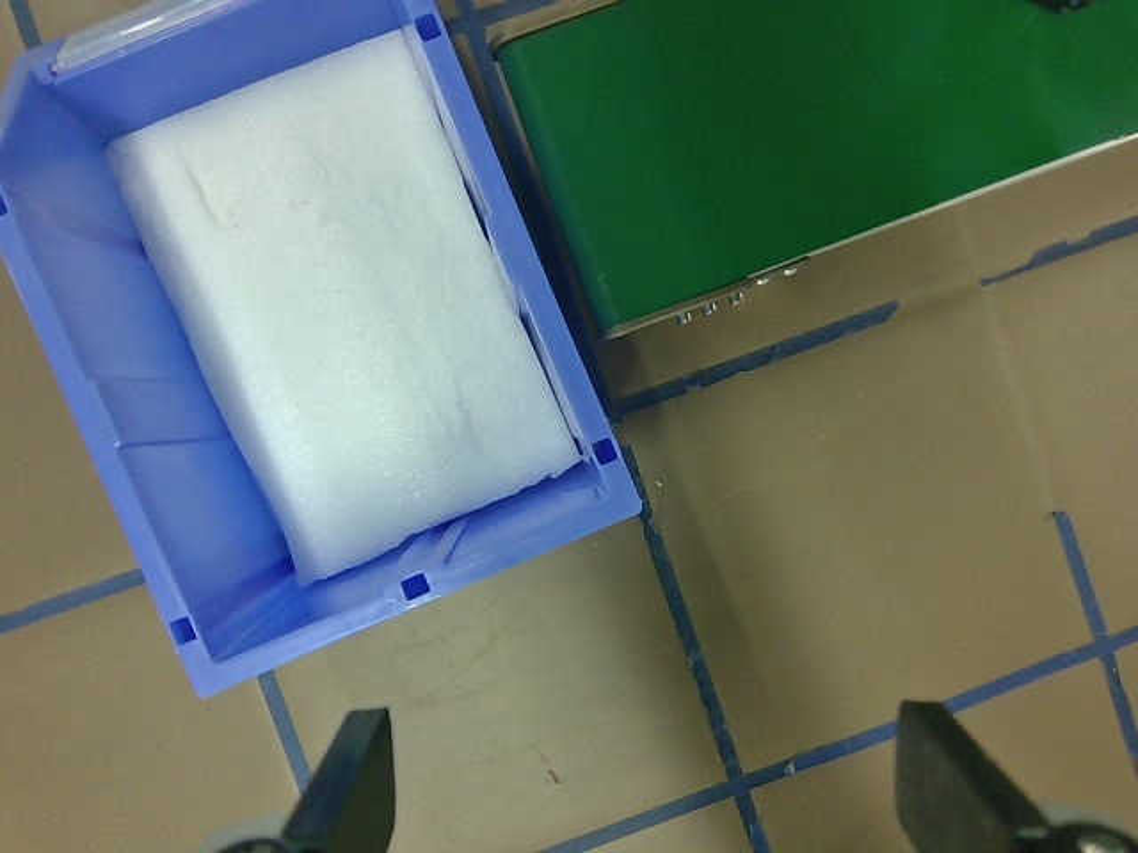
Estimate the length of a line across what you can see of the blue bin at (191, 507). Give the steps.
True size ≈ 20.3 cm
Edges: (66, 395), (515, 205)
Size in pixels = sqrt((515 - 66)^2 + (395 - 205)^2) = 488 px
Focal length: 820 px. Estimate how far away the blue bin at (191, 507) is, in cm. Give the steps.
Depth = focal length * true size / size in pixels = 820 * 20.3 / 488 = 34.1 cm
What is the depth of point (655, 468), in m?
0.483
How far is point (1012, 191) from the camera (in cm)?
49.2
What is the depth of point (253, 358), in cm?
43.1
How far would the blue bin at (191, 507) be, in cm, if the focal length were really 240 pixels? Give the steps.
Depth = focal length * true size / size in pixels = 240 * 20.3 / 488 = 10.0 cm
